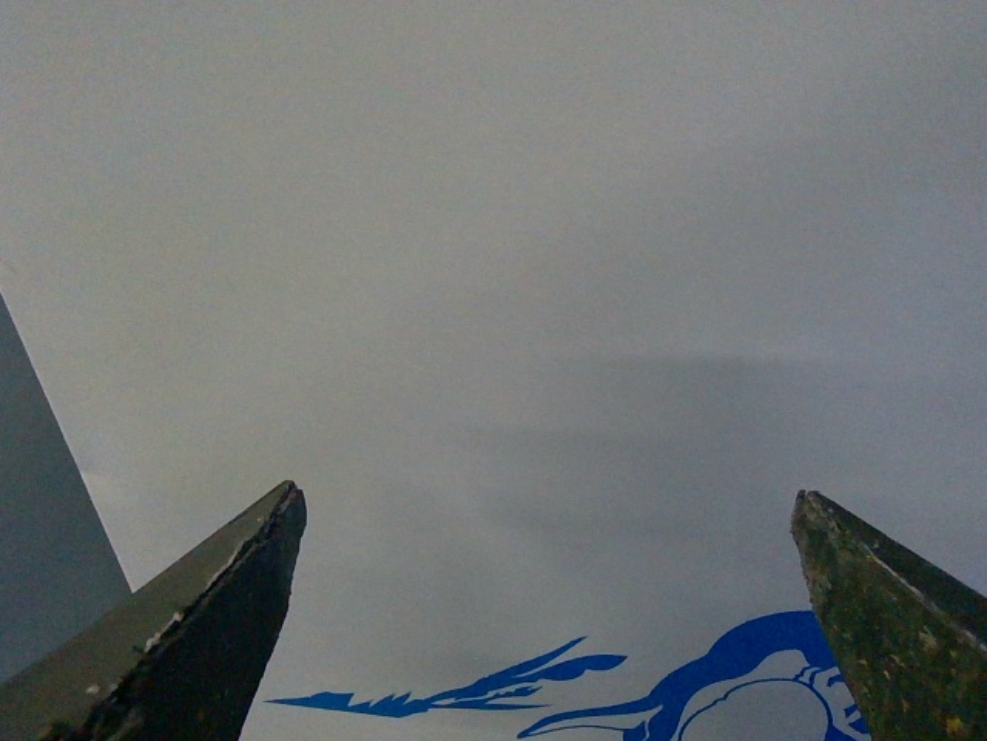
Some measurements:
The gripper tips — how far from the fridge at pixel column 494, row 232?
Distance is 6.4 centimetres.

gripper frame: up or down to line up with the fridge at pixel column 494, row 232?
It's up.

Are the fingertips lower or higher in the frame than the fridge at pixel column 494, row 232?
In the frame, the fingertips appear lower than the fridge at pixel column 494, row 232.

